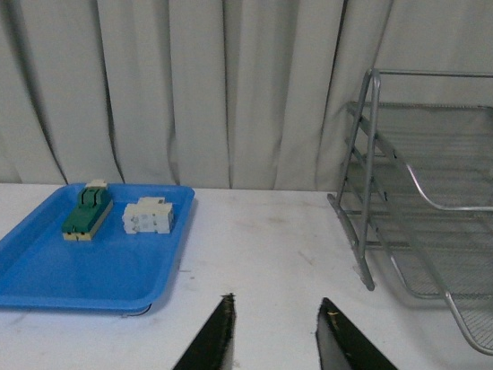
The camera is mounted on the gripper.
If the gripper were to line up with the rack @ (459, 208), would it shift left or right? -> Right.
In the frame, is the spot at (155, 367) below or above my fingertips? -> Below.
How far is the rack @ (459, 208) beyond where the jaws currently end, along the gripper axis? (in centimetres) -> 24.9 cm.
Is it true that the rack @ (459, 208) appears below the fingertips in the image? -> No.
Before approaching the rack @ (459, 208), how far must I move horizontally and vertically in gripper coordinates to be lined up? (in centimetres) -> Right 22.1 cm; down 10.5 cm.
